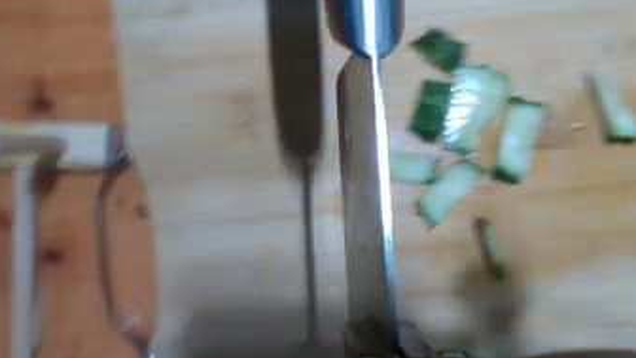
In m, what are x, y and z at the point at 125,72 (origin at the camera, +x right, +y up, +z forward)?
(-0.086, 0.047, 0.375)

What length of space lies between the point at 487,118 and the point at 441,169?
0.029 metres

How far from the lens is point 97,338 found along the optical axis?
39.0 centimetres

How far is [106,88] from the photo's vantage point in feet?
1.277

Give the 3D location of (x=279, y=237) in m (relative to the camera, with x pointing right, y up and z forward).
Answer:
(-0.017, -0.026, 0.377)

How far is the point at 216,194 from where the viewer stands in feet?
1.233

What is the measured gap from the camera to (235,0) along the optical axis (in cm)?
37.6

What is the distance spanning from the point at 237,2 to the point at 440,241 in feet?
0.449

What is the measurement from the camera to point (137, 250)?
1.281 ft

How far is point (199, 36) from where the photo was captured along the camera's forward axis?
37.5 centimetres

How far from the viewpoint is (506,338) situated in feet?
1.244

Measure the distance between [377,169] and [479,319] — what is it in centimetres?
20.8

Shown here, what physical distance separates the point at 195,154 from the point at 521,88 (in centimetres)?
14.4

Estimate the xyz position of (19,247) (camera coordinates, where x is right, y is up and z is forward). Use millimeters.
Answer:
(-138, -32, 387)

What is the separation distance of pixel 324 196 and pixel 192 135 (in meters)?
0.064

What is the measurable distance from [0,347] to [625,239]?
11.10 inches

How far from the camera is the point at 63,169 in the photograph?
38.9 centimetres

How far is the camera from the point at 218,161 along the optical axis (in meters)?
0.376
